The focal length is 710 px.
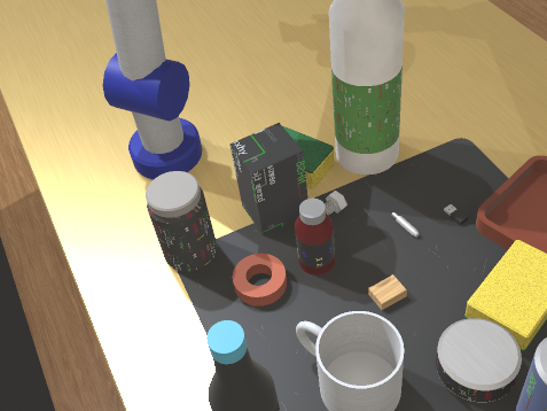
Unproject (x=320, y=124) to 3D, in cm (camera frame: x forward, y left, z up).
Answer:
(105.3, -7.0, 12.0)

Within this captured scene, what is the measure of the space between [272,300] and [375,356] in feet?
0.461

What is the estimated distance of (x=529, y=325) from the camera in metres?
0.757

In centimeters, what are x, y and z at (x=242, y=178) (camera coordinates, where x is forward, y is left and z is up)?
(88.8, 3.9, 3.4)

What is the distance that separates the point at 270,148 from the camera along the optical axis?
0.858 m

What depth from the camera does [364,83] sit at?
854 millimetres

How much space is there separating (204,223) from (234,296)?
0.320ft

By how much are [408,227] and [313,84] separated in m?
0.330

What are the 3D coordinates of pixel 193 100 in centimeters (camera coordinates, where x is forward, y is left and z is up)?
(112.0, 12.8, 16.7)

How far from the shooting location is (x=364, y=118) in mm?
897

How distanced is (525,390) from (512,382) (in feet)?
0.170

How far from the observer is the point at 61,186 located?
3.354 ft

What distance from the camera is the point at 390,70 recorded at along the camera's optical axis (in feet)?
2.787

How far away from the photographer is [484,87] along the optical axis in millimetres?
1069

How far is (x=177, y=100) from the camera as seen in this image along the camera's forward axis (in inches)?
36.98

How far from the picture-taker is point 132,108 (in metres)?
0.929
